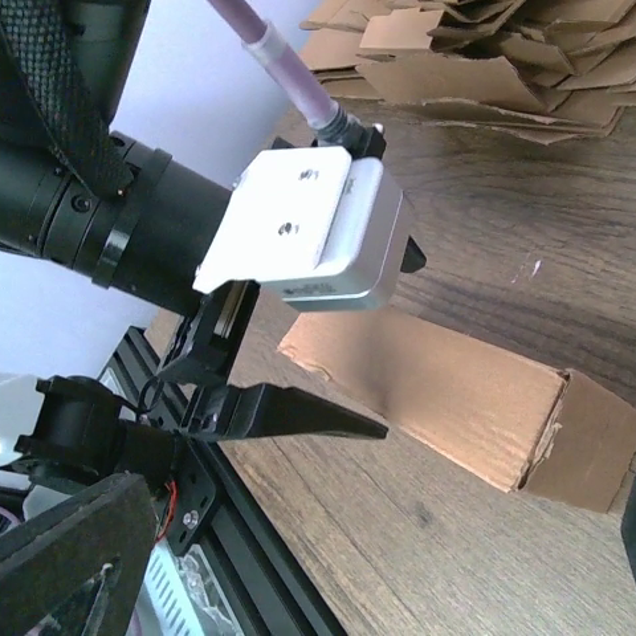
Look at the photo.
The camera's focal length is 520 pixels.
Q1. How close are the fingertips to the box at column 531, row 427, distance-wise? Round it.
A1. 12cm

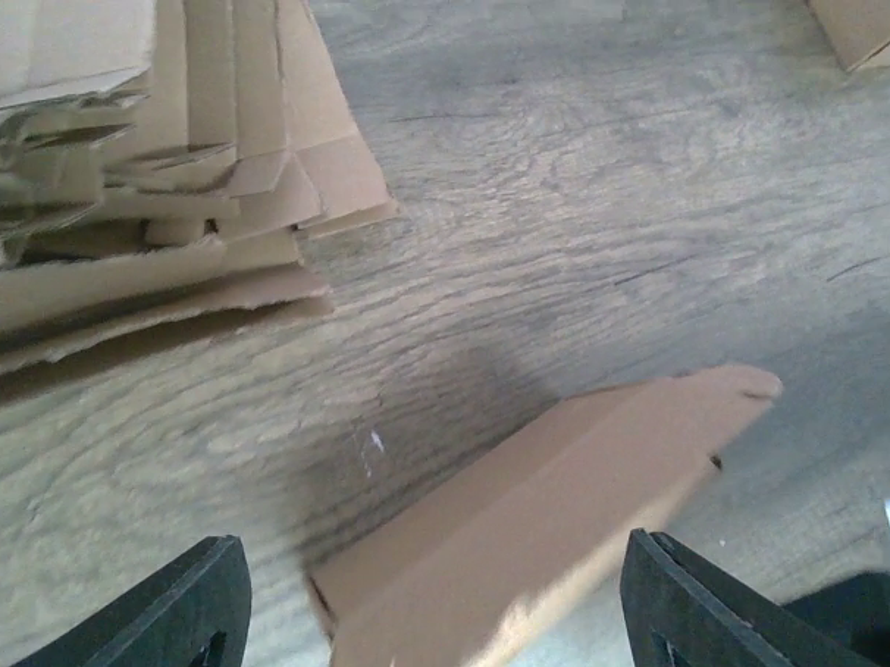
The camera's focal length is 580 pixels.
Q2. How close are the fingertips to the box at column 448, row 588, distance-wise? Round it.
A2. 11cm

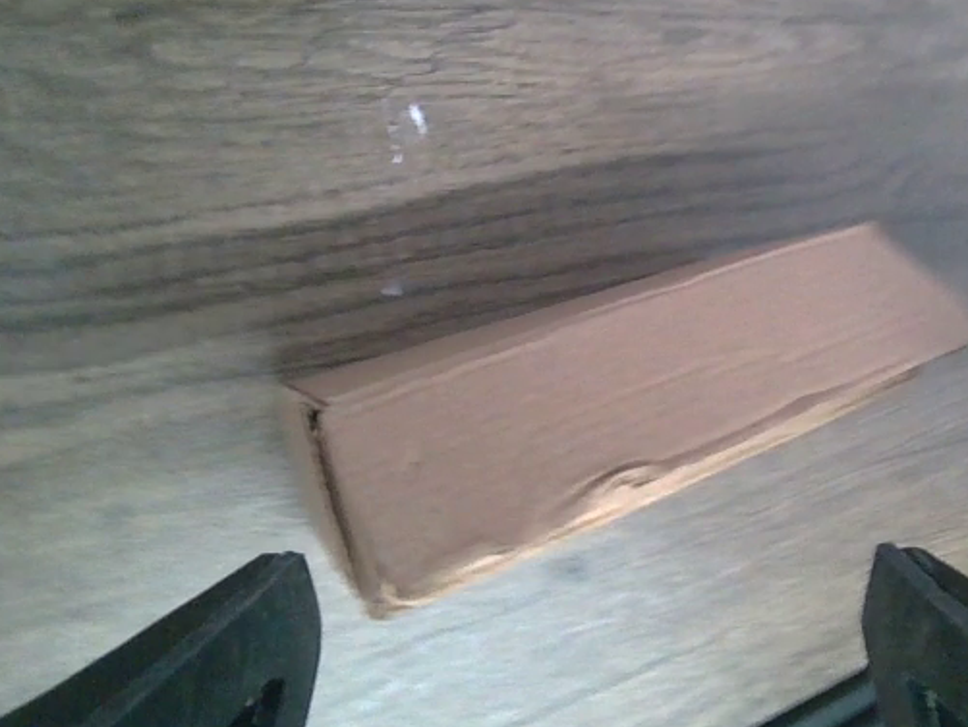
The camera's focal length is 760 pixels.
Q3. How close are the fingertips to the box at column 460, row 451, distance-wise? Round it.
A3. 7cm

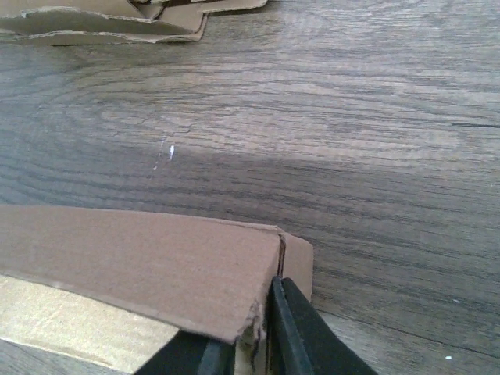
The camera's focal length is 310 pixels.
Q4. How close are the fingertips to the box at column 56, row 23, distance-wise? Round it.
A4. 26cm

